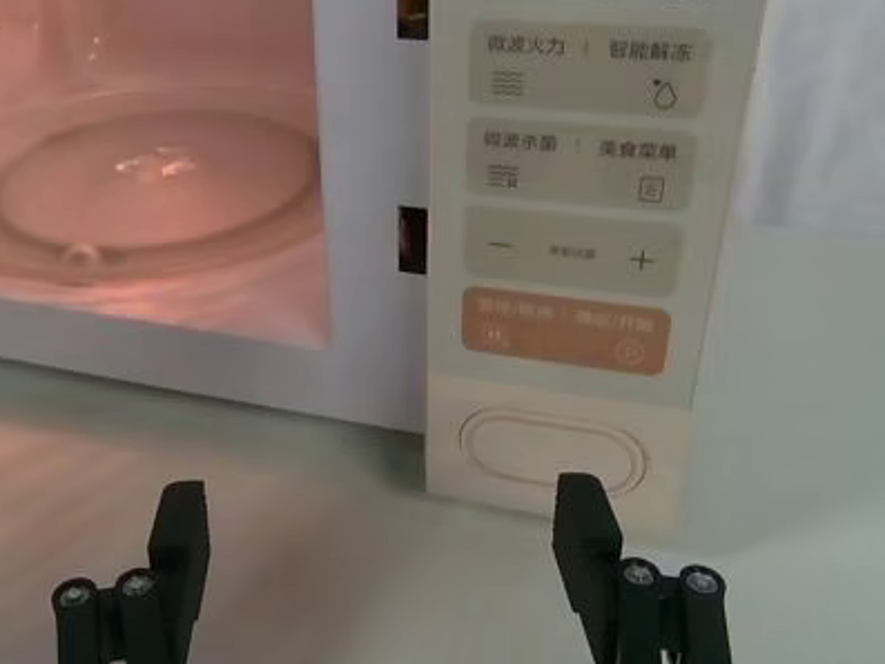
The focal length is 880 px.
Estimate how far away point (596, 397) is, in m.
0.263
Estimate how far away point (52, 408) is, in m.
0.369
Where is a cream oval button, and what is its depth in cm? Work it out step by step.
Location: (516, 446)
Endpoints: (459, 438), (644, 464)
Size in the image = √((644 − 459)² + (464 − 438)²) = 187 px
Physical size ≈ 5.7 cm
Depth = focal length × physical size / size in the image = 880 × 5.7 / 187 = 26.8 cm
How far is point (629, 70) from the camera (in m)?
0.218
